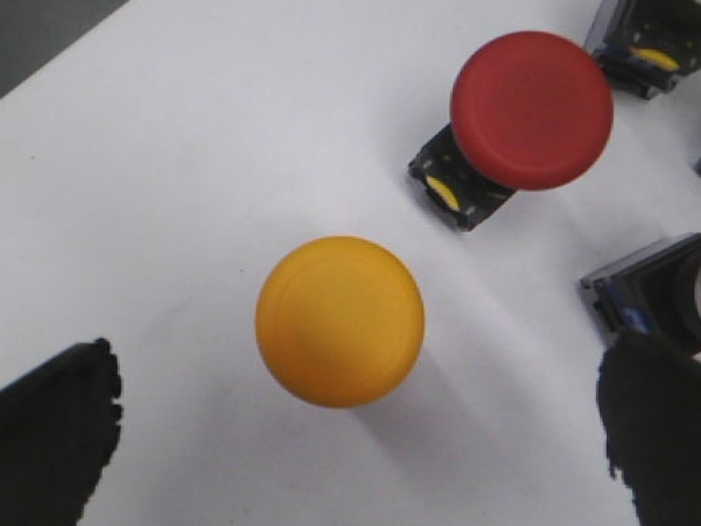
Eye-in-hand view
the spot at pixel column 441, row 153 distance to camera: 188 millimeters.
distance from camera to the spot at pixel column 294, row 144: 226 millimeters.
the spot at pixel column 518, row 495 camera depth: 219 millimeters.
the spot at pixel column 580, row 341 depth: 224 millimeters.
the spot at pixel column 612, row 6 depth: 211 millimeters.
